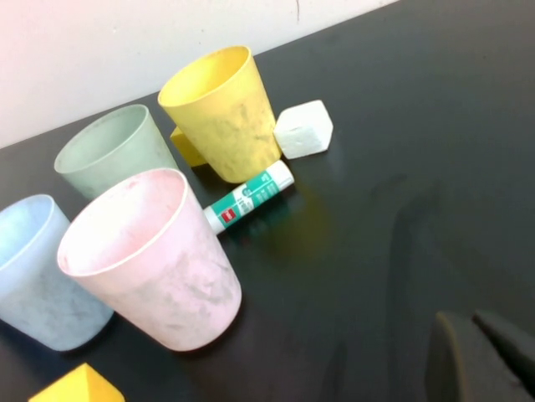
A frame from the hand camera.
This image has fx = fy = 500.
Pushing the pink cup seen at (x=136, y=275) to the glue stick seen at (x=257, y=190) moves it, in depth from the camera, farther
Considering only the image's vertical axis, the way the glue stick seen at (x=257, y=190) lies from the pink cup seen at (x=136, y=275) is up.
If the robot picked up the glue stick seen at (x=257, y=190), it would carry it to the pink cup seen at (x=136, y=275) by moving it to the left in the frame.
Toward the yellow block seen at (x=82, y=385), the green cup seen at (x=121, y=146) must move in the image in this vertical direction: down.
